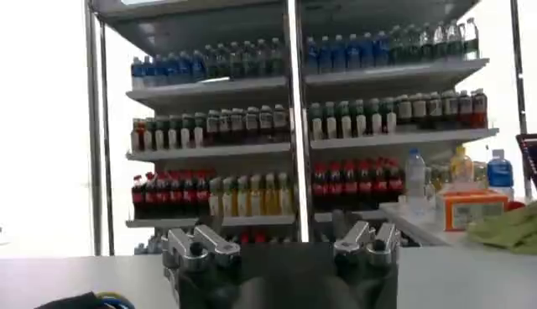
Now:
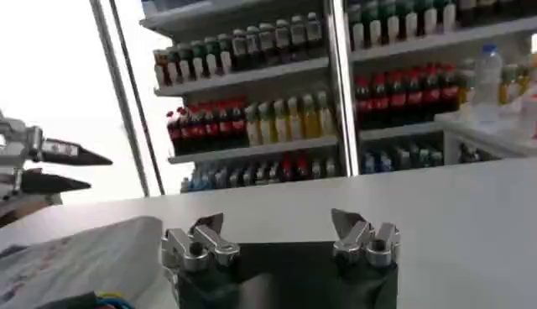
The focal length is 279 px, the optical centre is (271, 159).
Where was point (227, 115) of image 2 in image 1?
[193, 184]
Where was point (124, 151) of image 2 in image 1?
[85, 208]
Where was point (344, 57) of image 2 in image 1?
[301, 144]
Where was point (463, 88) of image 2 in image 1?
[404, 182]
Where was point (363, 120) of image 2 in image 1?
[318, 203]
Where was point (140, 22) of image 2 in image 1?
[126, 93]
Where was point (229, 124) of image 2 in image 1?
[193, 193]
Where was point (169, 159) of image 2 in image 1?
[127, 223]
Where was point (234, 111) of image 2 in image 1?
[200, 181]
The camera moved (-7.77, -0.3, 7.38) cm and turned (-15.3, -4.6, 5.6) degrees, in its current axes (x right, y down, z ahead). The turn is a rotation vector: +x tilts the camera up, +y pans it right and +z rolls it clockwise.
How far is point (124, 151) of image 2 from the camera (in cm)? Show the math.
Same point in image 1: (85, 208)
Lens distortion: small
With the camera's turn undone = (85, 208) rotated by (15.3, 4.6, -5.6) degrees = (120, 148)
Disparity in x = 120 - 124 = -4 px, too small to triangulate
Estimated depth ≈ 230.2 cm
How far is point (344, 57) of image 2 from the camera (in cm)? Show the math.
Same point in image 1: (301, 144)
Lens distortion: small
With the camera's turn undone = (301, 144) rotated by (15.3, 4.6, -5.6) degrees = (321, 61)
Disparity in x = 321 - 344 = -23 px
Pixels from centre = 321 - 271 = 50 px
Depth = (focal length · move right - pixels from centre · move ahead) / disparity = (279 · (-7.77) - 50 · 7.38) / (-23) = (-2167.83 - 369) / (-23) = -2536.83 / (-23) = 110.3 cm
